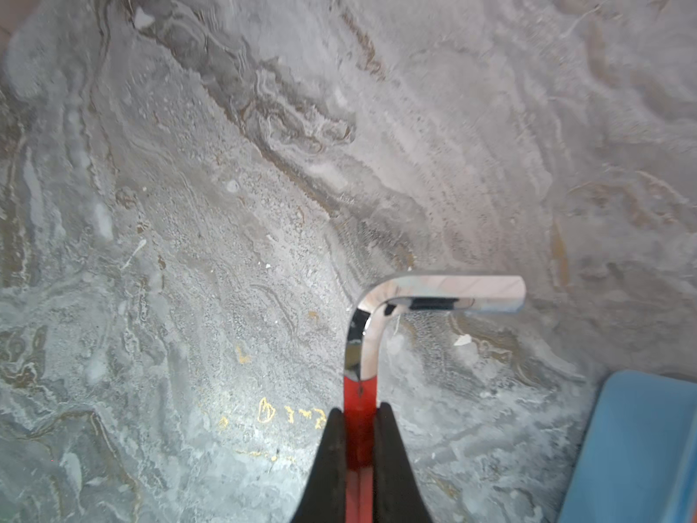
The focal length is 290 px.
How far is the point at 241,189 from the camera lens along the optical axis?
24.5 cm

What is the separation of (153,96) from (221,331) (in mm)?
207

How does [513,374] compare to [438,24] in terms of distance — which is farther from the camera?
[438,24]

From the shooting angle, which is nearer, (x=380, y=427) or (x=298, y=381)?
(x=380, y=427)

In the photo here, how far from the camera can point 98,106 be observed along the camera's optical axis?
0.263m

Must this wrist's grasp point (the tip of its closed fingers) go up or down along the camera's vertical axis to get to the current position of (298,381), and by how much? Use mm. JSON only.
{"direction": "down", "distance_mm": 36}

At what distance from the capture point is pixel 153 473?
0.222 meters

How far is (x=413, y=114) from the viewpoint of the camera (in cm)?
24.2

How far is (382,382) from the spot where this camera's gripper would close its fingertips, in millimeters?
131

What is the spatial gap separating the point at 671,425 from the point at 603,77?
0.785 ft

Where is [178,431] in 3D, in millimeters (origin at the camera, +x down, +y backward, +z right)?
(120, -224, -128)

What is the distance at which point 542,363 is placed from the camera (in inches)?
8.38

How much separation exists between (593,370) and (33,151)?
49.2 centimetres

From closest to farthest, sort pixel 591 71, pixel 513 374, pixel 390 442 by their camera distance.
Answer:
pixel 390 442 → pixel 513 374 → pixel 591 71

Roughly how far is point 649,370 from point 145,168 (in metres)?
0.420

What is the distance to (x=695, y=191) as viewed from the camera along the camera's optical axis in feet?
0.721

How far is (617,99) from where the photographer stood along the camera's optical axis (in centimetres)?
23.2

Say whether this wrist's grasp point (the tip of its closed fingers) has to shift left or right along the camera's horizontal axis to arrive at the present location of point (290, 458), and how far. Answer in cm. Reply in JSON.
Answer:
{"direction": "left", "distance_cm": 4.2}

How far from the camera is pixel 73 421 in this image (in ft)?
0.758

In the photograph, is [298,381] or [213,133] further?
[213,133]

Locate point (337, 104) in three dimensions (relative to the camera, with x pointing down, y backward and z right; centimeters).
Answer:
(-12.5, -24.8, -1.0)

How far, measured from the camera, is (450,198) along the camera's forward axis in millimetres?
232

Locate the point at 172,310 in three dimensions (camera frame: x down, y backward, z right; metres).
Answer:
(0.037, -0.236, -0.140)

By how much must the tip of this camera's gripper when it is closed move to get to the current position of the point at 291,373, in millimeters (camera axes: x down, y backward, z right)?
(31, -129, -43)

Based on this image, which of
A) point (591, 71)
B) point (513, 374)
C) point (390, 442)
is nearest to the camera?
point (390, 442)

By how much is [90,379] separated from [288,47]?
0.306m

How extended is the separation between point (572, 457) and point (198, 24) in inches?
17.64
